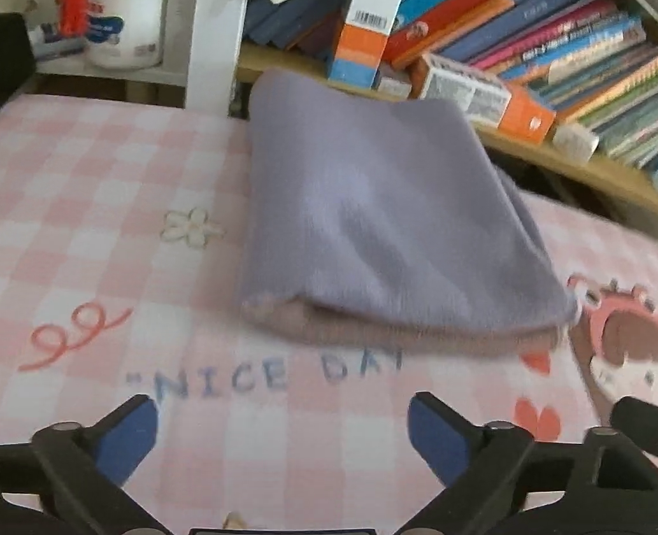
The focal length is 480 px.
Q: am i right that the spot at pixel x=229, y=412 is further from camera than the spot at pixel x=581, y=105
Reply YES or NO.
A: NO
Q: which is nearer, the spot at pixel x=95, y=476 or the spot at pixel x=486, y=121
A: The spot at pixel x=95, y=476
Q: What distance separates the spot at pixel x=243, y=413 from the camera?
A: 20.3 centimetres
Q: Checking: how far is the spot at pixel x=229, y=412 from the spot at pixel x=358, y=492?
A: 6.7 centimetres
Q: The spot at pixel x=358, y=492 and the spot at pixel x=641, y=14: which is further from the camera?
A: The spot at pixel x=641, y=14
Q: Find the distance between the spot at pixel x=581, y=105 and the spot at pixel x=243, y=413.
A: 49.3 centimetres
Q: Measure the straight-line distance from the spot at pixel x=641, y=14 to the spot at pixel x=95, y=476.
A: 57.6 centimetres
